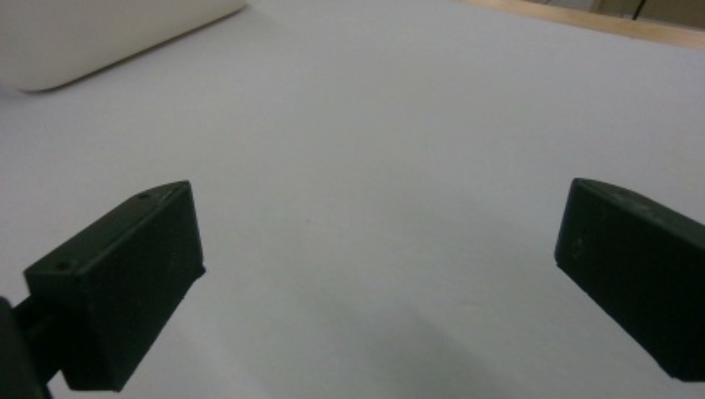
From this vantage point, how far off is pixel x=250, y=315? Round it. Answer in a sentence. The camera's distance to pixel x=250, y=315 comes out to 14 cm.
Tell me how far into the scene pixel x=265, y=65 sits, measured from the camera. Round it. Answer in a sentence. Seen from the camera, pixel x=265, y=65 lies at a depth of 29 cm.
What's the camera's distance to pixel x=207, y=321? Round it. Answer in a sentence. In camera coordinates, pixel x=207, y=321 has a depth of 14 cm.
